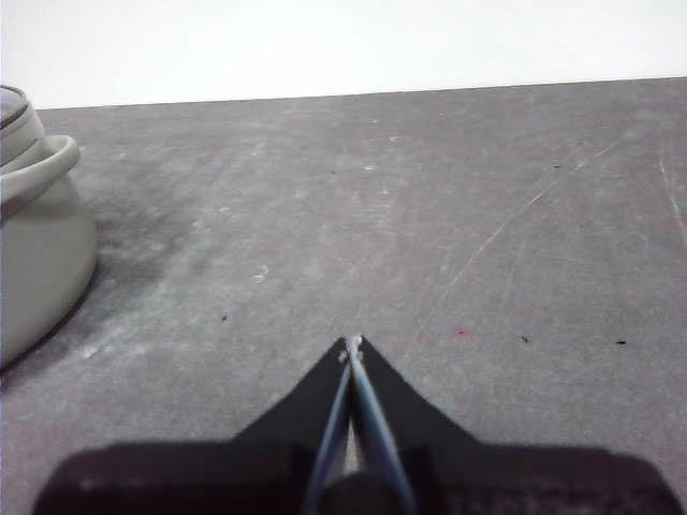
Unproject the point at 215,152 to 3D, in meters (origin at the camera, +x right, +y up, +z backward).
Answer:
(-0.169, 0.128, -0.598)

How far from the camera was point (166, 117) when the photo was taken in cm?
74.4

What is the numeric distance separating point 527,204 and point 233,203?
275 mm

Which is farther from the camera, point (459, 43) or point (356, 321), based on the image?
point (459, 43)

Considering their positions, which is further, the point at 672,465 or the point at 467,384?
the point at 467,384

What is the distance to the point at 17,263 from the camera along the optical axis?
11.12 inches

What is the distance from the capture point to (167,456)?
2.16 inches

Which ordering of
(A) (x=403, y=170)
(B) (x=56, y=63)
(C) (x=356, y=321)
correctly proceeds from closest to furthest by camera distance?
(C) (x=356, y=321), (A) (x=403, y=170), (B) (x=56, y=63)

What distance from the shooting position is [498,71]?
70.2 centimetres

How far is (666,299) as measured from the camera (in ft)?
0.997

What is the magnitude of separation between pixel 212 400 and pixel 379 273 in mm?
147

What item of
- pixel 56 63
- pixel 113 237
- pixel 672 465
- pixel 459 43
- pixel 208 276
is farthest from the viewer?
pixel 56 63

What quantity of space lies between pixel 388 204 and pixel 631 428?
0.880ft

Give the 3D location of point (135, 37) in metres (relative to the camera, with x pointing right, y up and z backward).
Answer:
(-0.337, 0.342, -0.758)

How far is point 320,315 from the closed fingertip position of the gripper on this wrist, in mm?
191

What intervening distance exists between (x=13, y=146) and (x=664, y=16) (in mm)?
738

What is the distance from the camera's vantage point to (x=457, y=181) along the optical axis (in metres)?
0.468

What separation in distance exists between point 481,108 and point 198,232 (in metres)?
0.408

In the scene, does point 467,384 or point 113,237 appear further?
point 113,237

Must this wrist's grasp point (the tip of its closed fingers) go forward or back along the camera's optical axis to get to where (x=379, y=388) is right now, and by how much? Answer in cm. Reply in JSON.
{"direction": "back", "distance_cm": 3.6}

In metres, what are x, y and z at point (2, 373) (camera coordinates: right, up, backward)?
(-0.221, -0.075, -0.306)

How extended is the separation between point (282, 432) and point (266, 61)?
2.478ft

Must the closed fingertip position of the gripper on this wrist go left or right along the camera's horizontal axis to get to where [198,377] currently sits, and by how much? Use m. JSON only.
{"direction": "left", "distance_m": 0.092}

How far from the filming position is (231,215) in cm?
45.6

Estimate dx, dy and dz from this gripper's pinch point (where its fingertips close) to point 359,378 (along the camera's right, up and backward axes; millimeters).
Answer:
(2, -1, 27)

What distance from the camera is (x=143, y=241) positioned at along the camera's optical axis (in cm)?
43.1

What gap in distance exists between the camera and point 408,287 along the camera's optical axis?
13.41 inches
